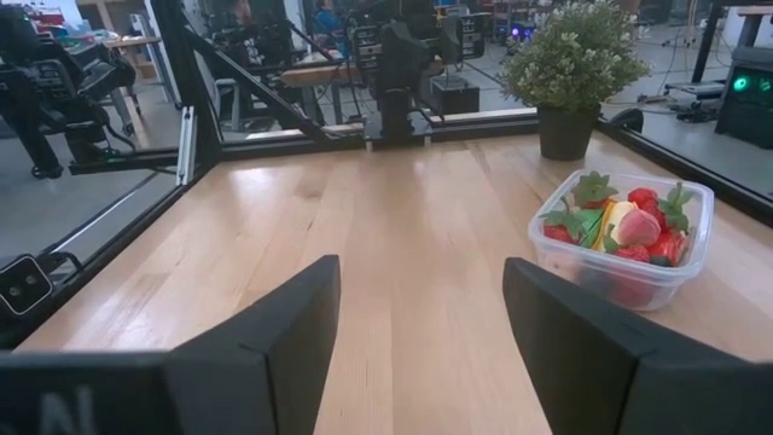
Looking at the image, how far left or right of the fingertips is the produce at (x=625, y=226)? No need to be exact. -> Around 20 cm right.
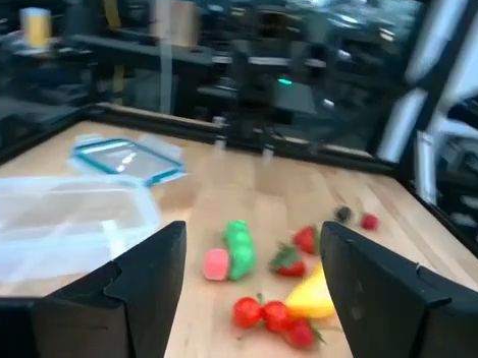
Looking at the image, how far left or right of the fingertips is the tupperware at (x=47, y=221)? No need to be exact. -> Around 21 cm left.
